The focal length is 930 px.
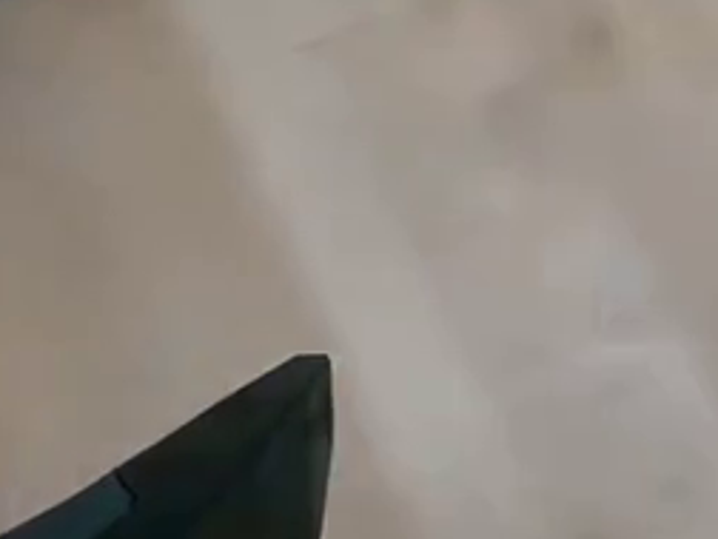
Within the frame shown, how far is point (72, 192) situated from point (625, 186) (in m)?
0.261

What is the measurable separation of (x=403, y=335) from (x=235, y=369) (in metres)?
0.076

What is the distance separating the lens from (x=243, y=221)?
44.0 centimetres

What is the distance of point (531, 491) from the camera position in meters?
0.388

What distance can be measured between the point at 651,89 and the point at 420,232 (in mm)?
131

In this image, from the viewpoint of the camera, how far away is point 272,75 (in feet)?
1.505

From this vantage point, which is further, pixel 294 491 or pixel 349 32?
pixel 349 32

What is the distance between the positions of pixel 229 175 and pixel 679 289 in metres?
0.216

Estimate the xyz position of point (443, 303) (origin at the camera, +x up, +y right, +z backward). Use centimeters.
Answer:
(-1.5, 3.9, -41.6)

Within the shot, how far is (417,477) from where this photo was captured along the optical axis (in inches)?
15.63

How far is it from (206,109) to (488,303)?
0.168m

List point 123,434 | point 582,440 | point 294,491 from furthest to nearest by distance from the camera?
point 123,434 > point 582,440 > point 294,491

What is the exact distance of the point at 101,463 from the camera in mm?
419

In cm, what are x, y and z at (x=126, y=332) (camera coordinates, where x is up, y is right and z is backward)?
(-2.8, -10.3, -43.3)

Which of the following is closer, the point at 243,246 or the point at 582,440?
the point at 582,440

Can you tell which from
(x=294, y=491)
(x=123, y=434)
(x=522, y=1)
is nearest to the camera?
(x=294, y=491)

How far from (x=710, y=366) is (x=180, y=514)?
14.28 inches

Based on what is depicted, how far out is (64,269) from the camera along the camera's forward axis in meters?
0.446

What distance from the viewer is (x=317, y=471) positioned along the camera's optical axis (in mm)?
100

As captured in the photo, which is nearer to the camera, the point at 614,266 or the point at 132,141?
the point at 614,266

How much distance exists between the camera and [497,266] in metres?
0.417

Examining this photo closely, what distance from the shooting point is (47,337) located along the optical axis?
438 millimetres

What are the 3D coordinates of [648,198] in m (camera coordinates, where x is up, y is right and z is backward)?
(0.033, 0.134, -0.415)
